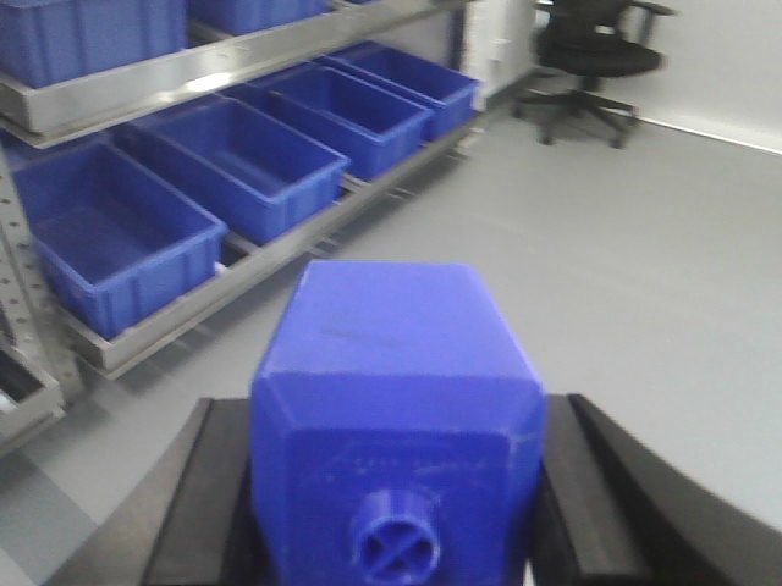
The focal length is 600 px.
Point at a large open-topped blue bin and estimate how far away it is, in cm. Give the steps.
Pixel: (397, 403)
Edge pixels: (252, 423), (544, 423)
Apparent span = 544 − 252 = 292 px
True span ≈ 4.0 cm
Depth = focal length × true span / apparent span = 600 × 4.0 / 292 = 8.2 cm
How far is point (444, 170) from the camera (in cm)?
256.5
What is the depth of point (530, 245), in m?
2.09
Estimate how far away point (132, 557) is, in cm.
7.2
